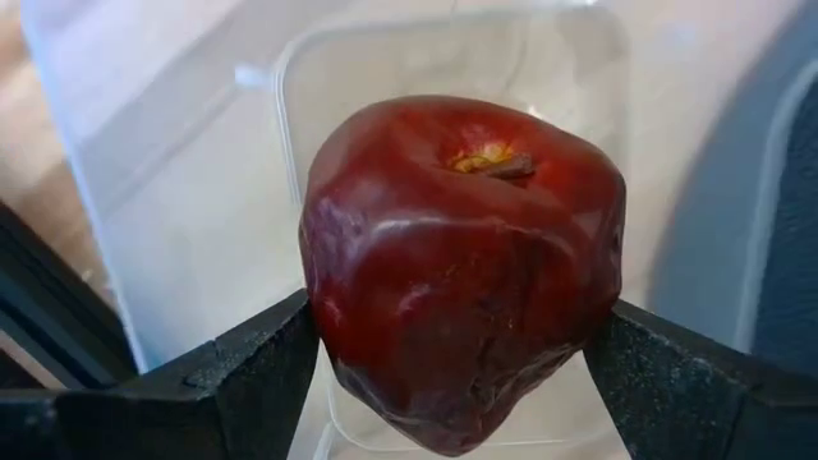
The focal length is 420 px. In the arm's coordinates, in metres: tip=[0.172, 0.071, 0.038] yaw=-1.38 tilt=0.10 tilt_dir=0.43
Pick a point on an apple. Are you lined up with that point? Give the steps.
Apple: at (463, 261)
Going straight down, the gripper lands at: (450, 305)
Gap right in the picture ≈ -0.001 m
Gap up in the picture ≈ 0.023 m
Picture right, in the arm's axes = (cos(yaw), sin(yaw)) = (cos(-1.38), sin(-1.38)) = (0.190, -0.982)
Picture up, in the arm's axes = (-sin(yaw), cos(yaw)) = (0.982, 0.190)
Move = gap right × picture right + gap up × picture up = -0.001 × (0.190, -0.982) + 0.023 × (0.982, 0.190) = (0.022, 0.005) m
New position = tip + move = (0.172, 0.071) + (0.022, 0.005) = (0.194, 0.076) m
Length of the move = √(0.022² + 0.005²) = 0.023 m
Lined up (within 0.02 m)? 0.023 ≥ 0.02, so no
